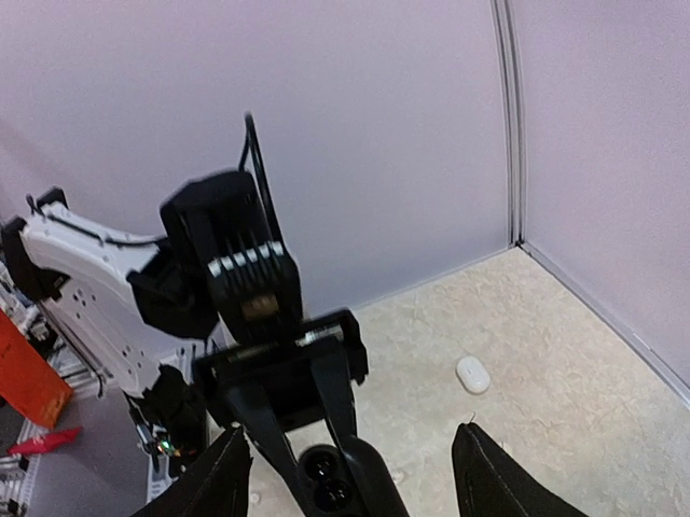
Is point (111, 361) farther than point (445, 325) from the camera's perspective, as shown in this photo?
No

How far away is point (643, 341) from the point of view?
0.48 metres

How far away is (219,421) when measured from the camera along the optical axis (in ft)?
0.67

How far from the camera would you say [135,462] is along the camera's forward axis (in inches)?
20.12

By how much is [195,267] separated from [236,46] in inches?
16.02

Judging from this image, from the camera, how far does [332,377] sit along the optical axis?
0.18 m

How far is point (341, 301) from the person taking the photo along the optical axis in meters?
0.77

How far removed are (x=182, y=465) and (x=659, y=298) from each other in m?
0.80

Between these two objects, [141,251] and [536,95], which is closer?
[141,251]

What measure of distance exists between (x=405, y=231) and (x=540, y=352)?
35.0 centimetres

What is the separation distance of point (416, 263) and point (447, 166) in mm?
217

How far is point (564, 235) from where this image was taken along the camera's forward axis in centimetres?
64.0

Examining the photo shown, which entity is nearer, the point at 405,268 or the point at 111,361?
the point at 111,361

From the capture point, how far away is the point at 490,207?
2.485 feet

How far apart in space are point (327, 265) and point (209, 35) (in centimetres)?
46.9

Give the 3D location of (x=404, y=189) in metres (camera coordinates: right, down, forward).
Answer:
(0.110, -0.128, 0.681)

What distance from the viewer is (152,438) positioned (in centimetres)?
45.2

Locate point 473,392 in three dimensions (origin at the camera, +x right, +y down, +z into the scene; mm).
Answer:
(192, 204, 507)

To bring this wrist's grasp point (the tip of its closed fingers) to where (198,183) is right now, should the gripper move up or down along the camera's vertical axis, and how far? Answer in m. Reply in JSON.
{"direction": "up", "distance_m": 0.105}

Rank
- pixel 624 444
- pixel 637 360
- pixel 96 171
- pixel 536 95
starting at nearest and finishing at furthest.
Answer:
pixel 624 444
pixel 637 360
pixel 96 171
pixel 536 95

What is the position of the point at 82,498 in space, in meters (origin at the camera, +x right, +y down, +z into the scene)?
(-0.482, 0.441, 0.448)

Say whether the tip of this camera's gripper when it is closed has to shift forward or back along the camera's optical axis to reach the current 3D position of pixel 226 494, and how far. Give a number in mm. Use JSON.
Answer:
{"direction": "back", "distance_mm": 19}

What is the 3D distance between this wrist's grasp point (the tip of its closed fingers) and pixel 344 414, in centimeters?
8.1

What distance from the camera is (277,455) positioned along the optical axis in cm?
15.5

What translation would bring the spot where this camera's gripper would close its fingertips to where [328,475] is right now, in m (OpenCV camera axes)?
(-0.009, 0.043, 0.048)

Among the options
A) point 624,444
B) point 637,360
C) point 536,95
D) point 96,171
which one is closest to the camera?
point 624,444

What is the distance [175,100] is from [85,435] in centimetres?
68.2
